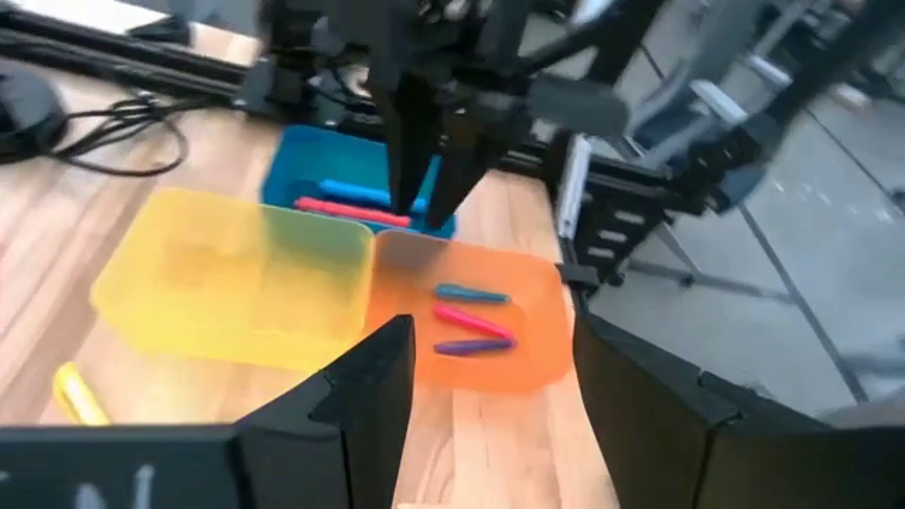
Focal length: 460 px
Determine whether the pink marker near (447,313) must be displaced right or left in the image frame to align with the gripper.
right

Tell me: right or left, which direction moves the gripper away from the orange tray near (419,262)?
right

The yellow marker near (74,395) is fixed in place; which horizontal direction should the pink marker near (447,313) be shifted to reach it?
left

Compared with the pink marker near (447,313), is the yellow marker near (74,395) closer to the camera or farther from it?
closer

To get to the yellow marker near (74,395), what vertical direction in the photo does the orange tray near (419,262) need to move in?
down

